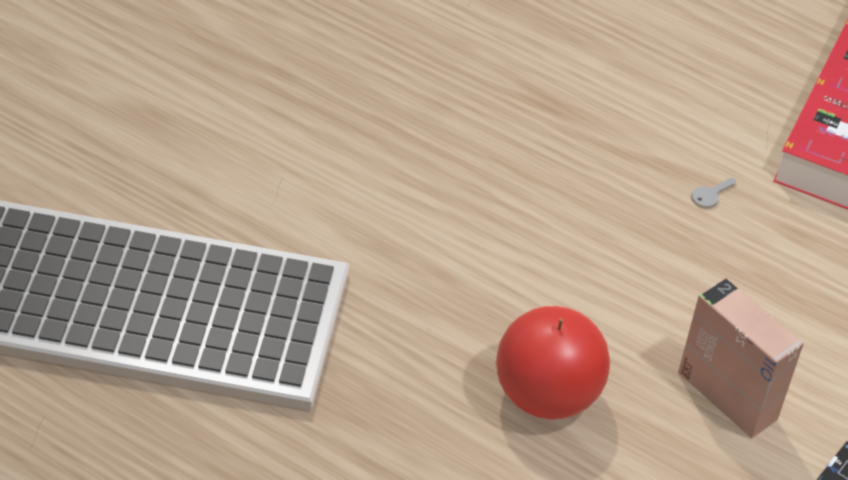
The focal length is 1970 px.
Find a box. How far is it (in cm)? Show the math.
Location: (739, 357)
Edge pixels: (692, 318), (784, 397)
Apparent size = sqrt((784 - 692)^2 + (397 - 318)^2) = 121 px
True size: about 8.3 cm
Depth = focal length * true size / apparent size = 1970 * 8.3 / 121 = 135.1 cm
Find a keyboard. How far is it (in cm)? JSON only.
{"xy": [166, 305], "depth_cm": 139.5}
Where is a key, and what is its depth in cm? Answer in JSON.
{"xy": [710, 194], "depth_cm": 152.3}
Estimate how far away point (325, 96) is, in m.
1.571
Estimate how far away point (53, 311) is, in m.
1.384
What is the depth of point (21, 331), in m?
1.370
